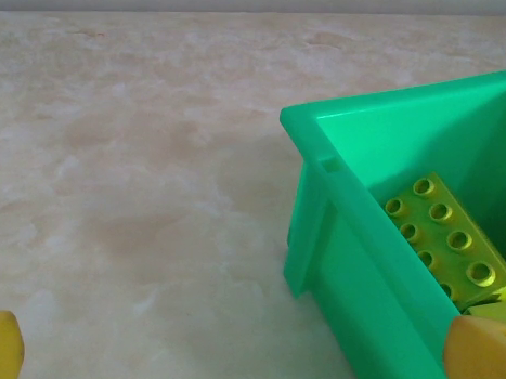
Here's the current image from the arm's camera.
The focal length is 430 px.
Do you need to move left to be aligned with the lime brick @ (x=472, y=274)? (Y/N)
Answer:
N
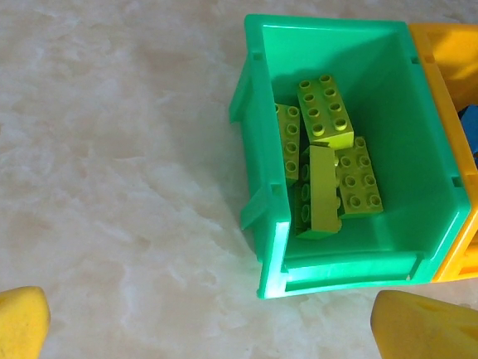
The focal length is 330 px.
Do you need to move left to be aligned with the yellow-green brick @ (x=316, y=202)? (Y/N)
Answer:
N
